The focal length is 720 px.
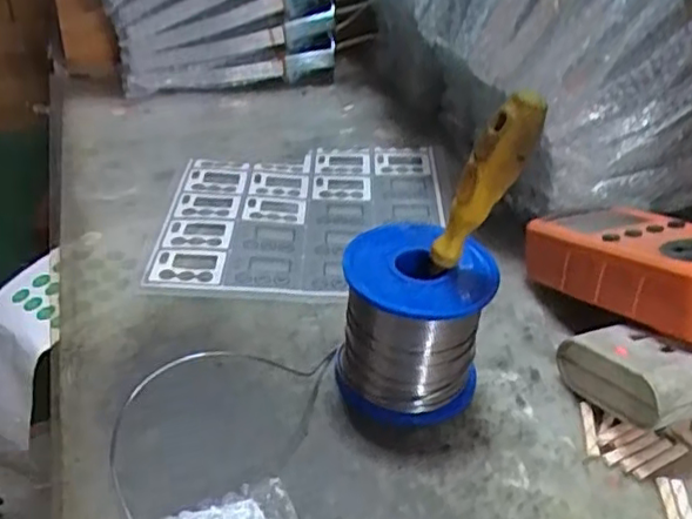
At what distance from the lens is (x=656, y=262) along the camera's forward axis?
1.036 ft

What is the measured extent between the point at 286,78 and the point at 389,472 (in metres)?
0.43

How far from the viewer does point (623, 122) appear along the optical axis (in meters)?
0.41

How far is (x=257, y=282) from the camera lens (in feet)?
1.28

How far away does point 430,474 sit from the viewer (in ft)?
0.96

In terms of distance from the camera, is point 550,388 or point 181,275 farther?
point 181,275

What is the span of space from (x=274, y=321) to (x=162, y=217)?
0.12 metres

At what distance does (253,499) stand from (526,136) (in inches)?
6.57

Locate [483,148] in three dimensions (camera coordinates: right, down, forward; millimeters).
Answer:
(52, -42, 272)

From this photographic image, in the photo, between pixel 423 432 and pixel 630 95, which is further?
pixel 630 95

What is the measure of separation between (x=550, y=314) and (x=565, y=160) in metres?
0.10

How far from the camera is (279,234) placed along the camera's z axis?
428 millimetres

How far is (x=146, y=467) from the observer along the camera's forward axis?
0.29 m

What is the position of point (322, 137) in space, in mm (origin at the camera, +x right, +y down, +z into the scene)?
(-18, -92, 542)

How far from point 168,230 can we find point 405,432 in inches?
7.90

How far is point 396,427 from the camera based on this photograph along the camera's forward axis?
1.019 feet

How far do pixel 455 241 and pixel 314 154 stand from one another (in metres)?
0.25

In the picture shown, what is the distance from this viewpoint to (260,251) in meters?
0.41

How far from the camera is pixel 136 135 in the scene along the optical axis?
21.18 inches

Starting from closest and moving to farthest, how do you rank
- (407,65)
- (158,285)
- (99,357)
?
(99,357), (158,285), (407,65)

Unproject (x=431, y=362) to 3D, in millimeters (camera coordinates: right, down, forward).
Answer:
(37, 44, 306)

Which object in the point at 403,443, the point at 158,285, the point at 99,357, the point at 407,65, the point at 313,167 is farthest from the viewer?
the point at 407,65
